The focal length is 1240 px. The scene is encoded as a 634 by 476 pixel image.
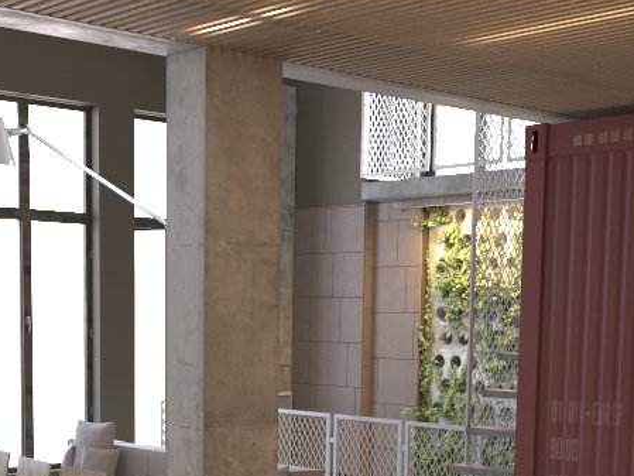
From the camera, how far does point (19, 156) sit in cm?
1397

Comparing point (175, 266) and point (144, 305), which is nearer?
point (175, 266)

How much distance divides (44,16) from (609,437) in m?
4.48

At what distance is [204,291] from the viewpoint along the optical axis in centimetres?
646

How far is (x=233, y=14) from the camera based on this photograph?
5.88 metres

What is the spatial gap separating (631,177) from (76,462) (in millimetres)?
5131

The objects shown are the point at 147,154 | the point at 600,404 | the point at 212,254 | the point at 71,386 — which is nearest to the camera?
the point at 212,254

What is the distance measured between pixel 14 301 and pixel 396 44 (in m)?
8.43

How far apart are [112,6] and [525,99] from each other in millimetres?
3209

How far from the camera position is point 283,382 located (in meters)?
14.6

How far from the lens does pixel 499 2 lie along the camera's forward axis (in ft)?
18.6

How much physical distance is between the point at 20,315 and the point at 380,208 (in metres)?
4.19

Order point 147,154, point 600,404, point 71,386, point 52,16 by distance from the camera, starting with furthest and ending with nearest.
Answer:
point 147,154 > point 71,386 > point 600,404 > point 52,16

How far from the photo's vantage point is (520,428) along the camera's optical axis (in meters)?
8.57

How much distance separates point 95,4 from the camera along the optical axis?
18.7 feet

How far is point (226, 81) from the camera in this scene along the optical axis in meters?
6.62

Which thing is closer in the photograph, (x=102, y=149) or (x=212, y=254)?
(x=212, y=254)

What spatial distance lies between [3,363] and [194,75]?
314 inches

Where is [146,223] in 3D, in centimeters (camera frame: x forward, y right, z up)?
(1508, -205, 16)

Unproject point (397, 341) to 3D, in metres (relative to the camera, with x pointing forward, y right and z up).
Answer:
(13.67, 0.88, -1.13)

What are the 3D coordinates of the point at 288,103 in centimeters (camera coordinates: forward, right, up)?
(1483, -34, 151)

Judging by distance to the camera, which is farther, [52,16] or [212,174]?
[212,174]

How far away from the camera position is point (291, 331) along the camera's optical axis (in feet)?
48.3
